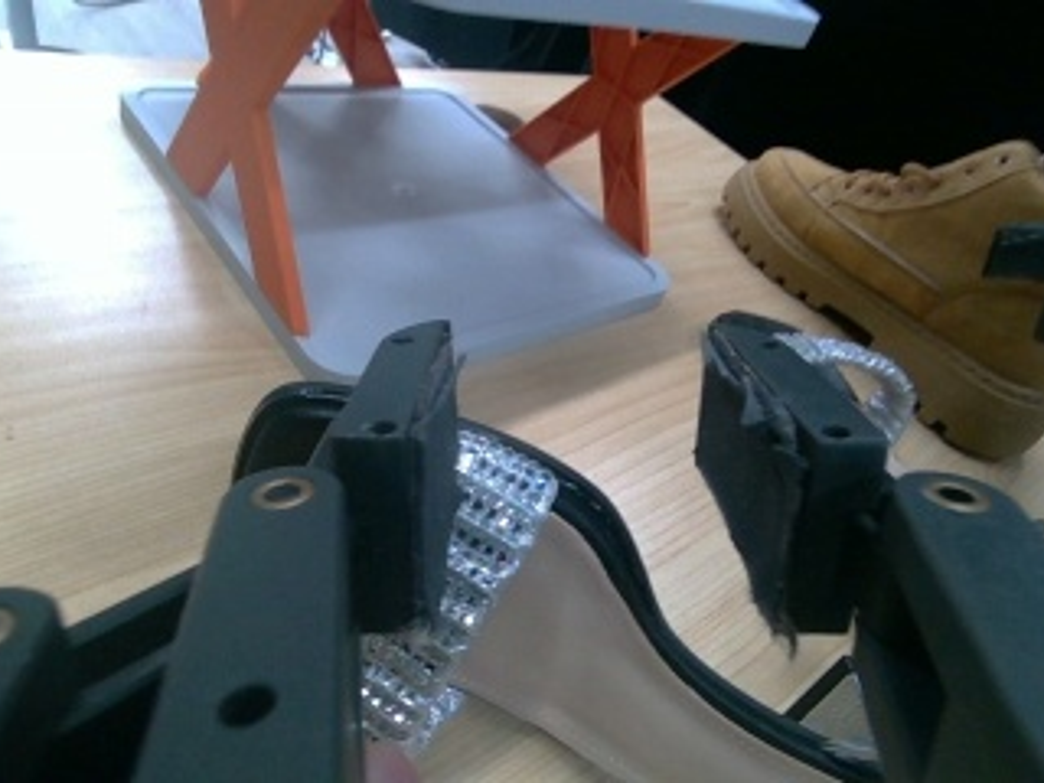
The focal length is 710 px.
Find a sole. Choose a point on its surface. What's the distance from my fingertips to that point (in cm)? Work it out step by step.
Where the fingertips would meet: at (565, 360), depth ≈ 10.8 cm
Sole: at (990, 415), depth ≈ 41.2 cm
Forward = object depth - fingertip depth = 41.2 - 10.8 = 30.4 cm
Right of the fingertips ≈ 26.2 cm
Down from the fingertips ≈ 1.9 cm
Total distance = sqrt(forward^2 + right^2 + down^2) = sqrt(30.4^2 + 26.2^2 + 1.9^2) = 40.2 cm
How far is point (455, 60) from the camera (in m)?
1.410
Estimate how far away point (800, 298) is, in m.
0.504
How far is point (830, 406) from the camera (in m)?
0.087
